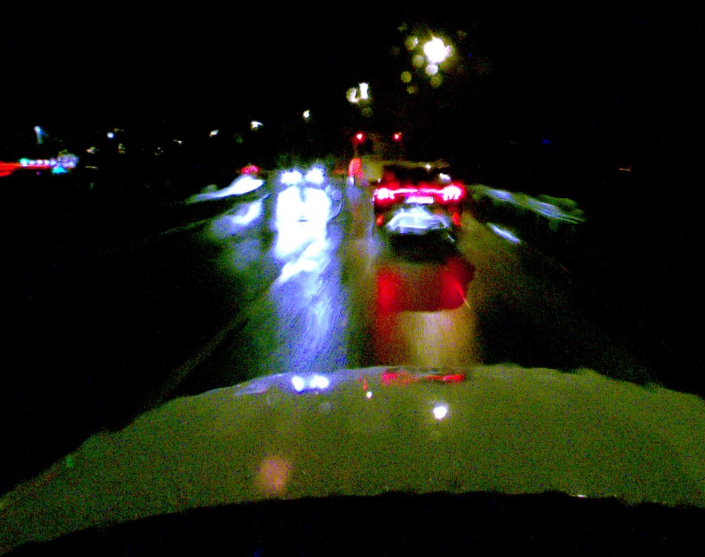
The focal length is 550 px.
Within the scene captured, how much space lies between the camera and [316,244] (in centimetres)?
1056

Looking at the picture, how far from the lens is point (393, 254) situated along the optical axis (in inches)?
368

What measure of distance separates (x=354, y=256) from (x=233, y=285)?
7.66 feet

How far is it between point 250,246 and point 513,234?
16.6ft

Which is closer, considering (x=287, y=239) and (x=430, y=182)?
(x=430, y=182)

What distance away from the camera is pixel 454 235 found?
31.8 feet

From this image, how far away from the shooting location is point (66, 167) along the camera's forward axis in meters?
28.8

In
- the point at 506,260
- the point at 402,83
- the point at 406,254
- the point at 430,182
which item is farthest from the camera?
the point at 402,83

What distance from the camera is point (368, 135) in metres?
26.5

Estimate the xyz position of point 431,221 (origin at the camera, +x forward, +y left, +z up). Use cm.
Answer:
(952, -135, 93)

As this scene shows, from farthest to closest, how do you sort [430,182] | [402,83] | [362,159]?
[402,83] → [362,159] → [430,182]

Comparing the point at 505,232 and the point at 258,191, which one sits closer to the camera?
the point at 505,232

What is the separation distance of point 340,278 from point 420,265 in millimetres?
1309

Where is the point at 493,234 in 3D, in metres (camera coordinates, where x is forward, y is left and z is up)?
(10.98, -2.82, 0.81)

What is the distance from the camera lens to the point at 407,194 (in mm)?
9581

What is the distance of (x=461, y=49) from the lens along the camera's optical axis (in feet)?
108

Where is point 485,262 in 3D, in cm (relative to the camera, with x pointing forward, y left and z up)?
(828, -198, 20)

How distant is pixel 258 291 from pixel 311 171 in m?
28.7

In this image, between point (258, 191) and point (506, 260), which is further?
point (258, 191)

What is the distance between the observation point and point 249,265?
28.3 ft

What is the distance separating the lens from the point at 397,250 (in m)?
9.45

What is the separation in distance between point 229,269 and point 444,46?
28.7 m

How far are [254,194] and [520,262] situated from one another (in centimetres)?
1962
